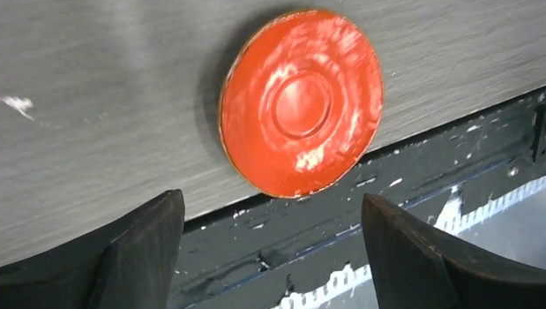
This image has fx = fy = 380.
Of point (x=482, y=153) and point (x=257, y=274), the shallower in depth is point (x=257, y=274).
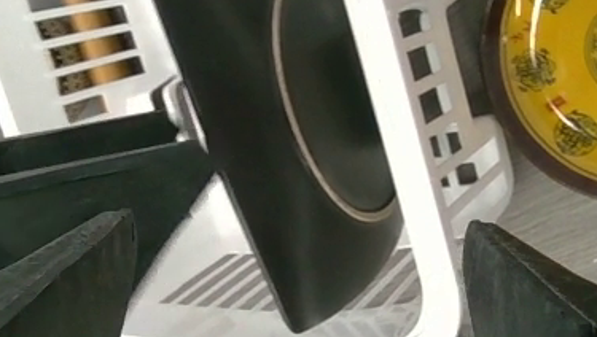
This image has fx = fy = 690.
Of point (x=223, y=261) and point (x=312, y=161), the shallower in depth is point (x=312, y=161).
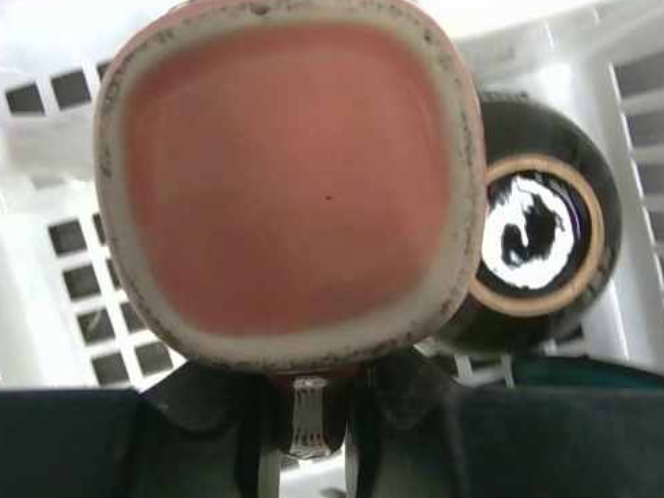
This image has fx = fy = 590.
Of point (x=211, y=314) and point (x=34, y=320), the shallower in depth is point (x=211, y=314).
